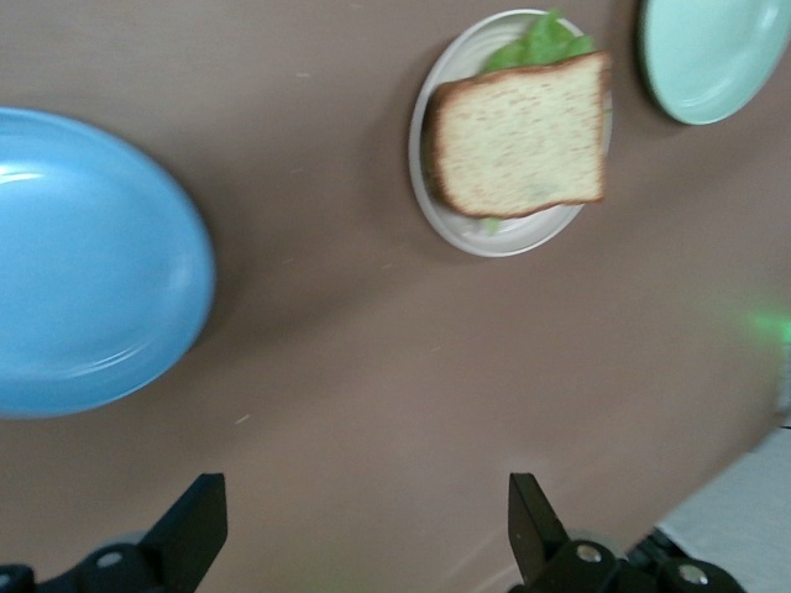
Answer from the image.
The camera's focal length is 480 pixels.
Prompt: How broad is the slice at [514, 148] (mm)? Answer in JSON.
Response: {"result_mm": 160}

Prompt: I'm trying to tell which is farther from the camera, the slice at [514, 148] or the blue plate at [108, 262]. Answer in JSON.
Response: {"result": "slice"}

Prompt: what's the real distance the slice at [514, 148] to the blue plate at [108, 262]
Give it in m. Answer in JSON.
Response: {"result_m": 0.322}

